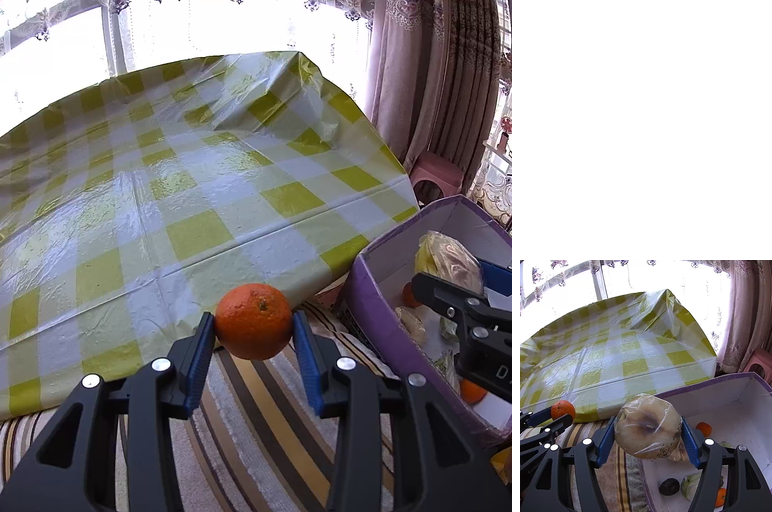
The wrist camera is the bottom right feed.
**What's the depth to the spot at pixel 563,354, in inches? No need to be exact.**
17in

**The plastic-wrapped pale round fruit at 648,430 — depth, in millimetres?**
95mm

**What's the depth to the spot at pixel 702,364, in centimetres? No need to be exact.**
25cm

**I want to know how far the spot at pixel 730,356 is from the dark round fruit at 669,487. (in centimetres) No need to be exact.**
113cm

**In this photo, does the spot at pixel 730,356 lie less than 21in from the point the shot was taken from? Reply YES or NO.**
NO

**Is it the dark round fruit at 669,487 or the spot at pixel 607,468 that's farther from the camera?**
The dark round fruit at 669,487

